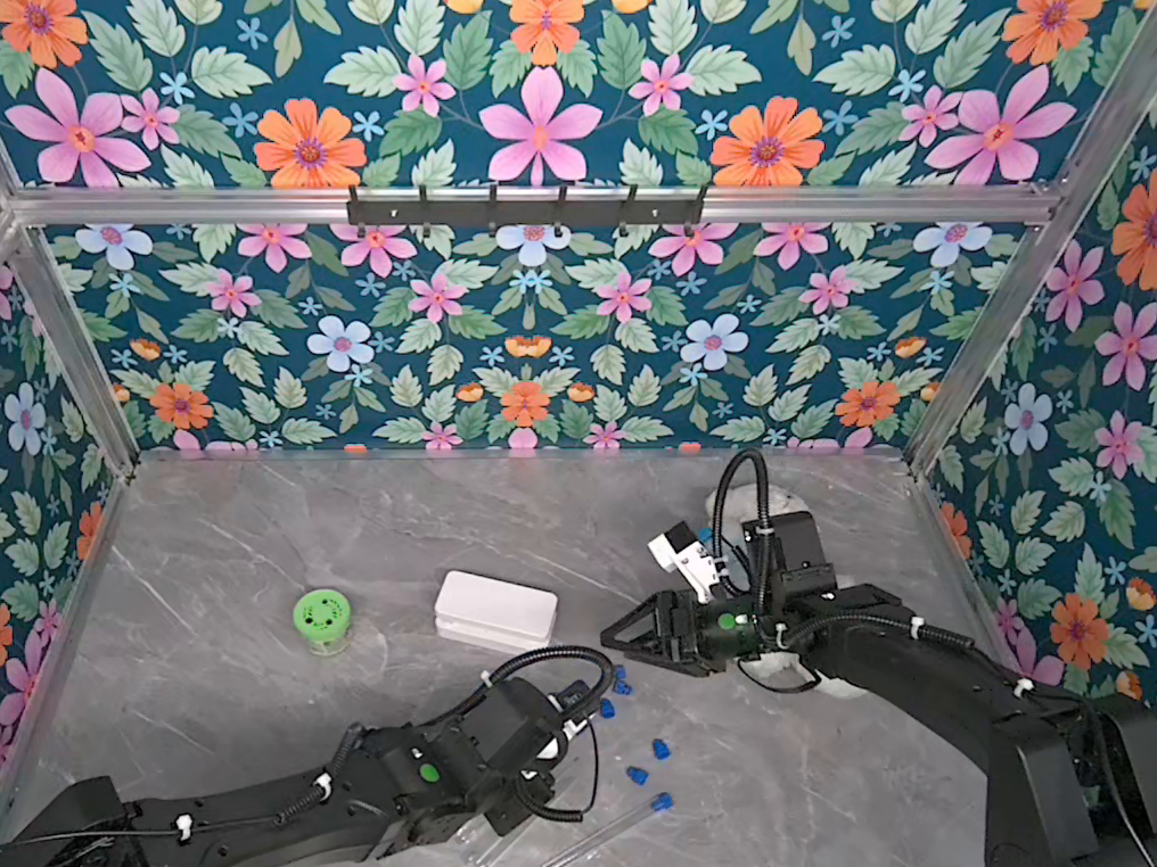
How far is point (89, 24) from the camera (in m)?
0.813
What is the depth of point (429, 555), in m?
1.116
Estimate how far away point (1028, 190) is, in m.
0.942
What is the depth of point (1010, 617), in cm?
108.3
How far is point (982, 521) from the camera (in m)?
1.139
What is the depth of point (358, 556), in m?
1.117
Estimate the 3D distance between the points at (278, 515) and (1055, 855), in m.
0.945
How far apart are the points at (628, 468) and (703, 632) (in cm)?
46.7
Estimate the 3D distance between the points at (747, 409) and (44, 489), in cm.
96.0
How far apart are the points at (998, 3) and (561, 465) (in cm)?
70.1
